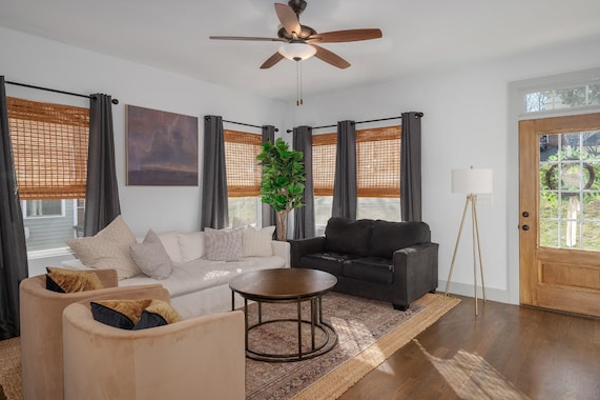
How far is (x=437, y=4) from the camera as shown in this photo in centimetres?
298

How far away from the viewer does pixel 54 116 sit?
12.6 ft

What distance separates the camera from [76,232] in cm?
417

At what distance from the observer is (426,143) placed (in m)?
4.97

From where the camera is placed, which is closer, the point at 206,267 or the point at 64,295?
the point at 64,295

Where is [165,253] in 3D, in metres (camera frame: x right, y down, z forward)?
(-1.37, 0.54, 3.88)

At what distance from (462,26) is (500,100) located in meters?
1.34

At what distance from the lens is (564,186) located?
396 centimetres

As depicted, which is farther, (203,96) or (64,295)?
(203,96)

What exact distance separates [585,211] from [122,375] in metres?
4.45

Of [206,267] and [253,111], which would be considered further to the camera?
[253,111]

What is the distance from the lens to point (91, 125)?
4.07 metres

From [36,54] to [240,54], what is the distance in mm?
1979

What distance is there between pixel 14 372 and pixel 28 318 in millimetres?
1009

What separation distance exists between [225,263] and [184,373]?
2.82 m

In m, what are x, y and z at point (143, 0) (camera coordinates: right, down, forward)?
(-1.24, -1.58, 2.97)

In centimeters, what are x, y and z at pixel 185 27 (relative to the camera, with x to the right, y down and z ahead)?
(-106, -160, 347)

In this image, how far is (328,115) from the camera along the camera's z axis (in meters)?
5.95

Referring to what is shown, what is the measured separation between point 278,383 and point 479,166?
3.48m

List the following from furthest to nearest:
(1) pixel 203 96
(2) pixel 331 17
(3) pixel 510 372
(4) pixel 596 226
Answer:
1. (1) pixel 203 96
2. (4) pixel 596 226
3. (2) pixel 331 17
4. (3) pixel 510 372

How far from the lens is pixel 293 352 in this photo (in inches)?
119

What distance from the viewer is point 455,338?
334 cm

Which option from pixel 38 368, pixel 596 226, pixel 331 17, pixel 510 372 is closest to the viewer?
pixel 38 368
